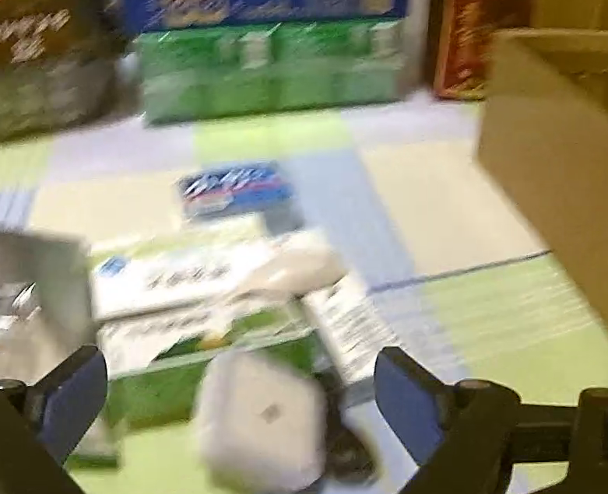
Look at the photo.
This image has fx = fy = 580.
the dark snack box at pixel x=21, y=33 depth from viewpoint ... 17.7 in
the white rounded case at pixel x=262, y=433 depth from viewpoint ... 10.1 in
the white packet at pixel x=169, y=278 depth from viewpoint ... 14.1 in
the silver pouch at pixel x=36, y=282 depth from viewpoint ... 12.2 in
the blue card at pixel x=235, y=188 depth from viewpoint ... 16.6 in
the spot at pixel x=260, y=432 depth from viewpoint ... 10.1 in
